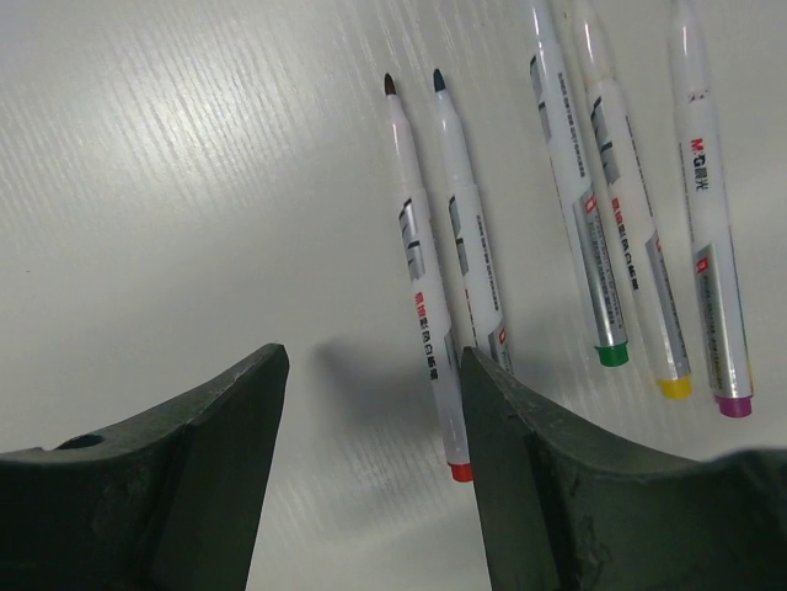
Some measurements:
From the camera, which is not to the left of the other, the thin white pen at [471, 237] or the marker pen at [646, 270]?
1. the thin white pen 2. the marker pen
-> 2
Would the NumPy slice img[:, :img.shape[1] // 2] include the lime-green cap at [612, 356]?
1. no 2. yes
-> 1
If the image were mirrored left to right before planning, on which side, left or right, would the marker pen at [646, 270] appear?
1. right 2. left
-> 2
If some code reports x(the lime-green cap at [612, 356]) > x(the thin white pen at [471, 237]) for this photo, which way across the image, left or right, does its x-axis run?
1. right 2. left
-> 1
